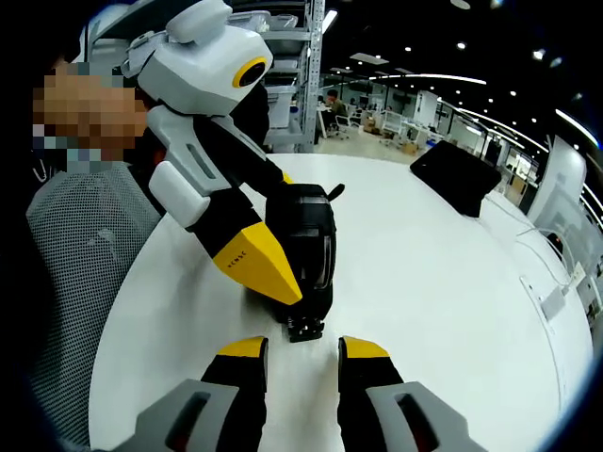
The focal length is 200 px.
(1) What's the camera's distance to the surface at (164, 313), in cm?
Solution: 13.8 cm.
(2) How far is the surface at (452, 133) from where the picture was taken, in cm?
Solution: 342.6 cm.
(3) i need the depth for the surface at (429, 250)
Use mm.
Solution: 223 mm.
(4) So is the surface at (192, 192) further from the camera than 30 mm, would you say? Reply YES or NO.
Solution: YES.
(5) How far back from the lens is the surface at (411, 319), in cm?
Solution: 15.0 cm.
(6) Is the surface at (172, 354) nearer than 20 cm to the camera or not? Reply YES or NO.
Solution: YES.
